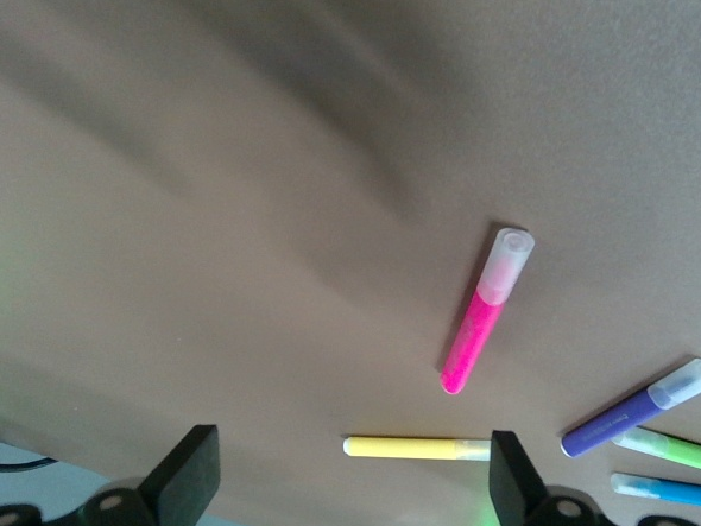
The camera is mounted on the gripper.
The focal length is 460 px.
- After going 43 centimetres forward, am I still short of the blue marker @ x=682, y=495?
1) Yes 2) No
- 2) No
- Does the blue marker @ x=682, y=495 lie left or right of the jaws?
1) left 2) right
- 2) right
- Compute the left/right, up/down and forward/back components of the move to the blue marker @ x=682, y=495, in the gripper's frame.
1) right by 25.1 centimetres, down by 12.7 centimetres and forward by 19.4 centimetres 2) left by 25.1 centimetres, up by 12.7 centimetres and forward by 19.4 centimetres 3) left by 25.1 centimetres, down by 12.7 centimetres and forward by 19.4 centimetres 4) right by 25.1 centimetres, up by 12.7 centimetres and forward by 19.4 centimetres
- 1) right by 25.1 centimetres, down by 12.7 centimetres and forward by 19.4 centimetres
